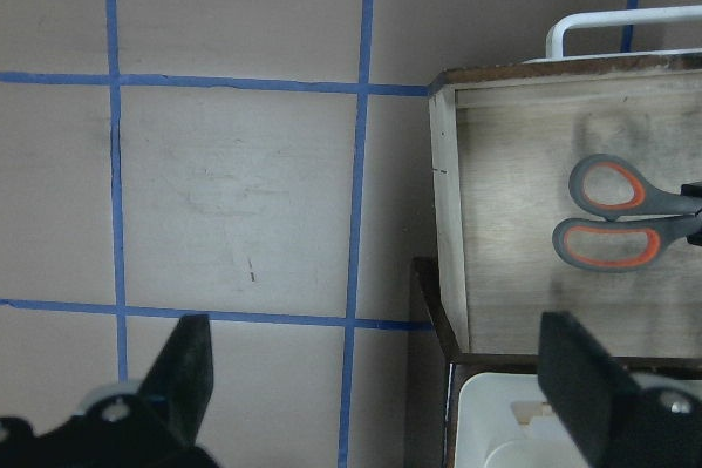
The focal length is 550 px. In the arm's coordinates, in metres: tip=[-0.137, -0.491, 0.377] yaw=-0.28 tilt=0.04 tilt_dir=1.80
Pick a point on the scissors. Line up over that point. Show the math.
Scissors: at (588, 244)
Where the gripper would land: (364, 157)
Gap right in the image ≈ 0.168 m
Gap up in the image ≈ -0.054 m
Image right, in the arm's axes = (cos(yaw), sin(yaw)) = (cos(-0.28), sin(-0.28)) = (0.961, -0.276)
Image up, in the arm's axes = (-sin(yaw), cos(yaw)) = (0.276, 0.961)
Move = gap right × image right + gap up × image up = 0.168 × (0.961, -0.276) + (-0.054) × (0.276, 0.961) = (0.147, -0.098) m
New position = tip + move = (-0.137, -0.491) + (0.147, -0.098) = (0.010, -0.589) m
Length of the move = √(0.147² + (-0.098)²) = 0.177 m
Lined up to begin with (within 0.02 m)? 0.177 ≥ 0.02, so no
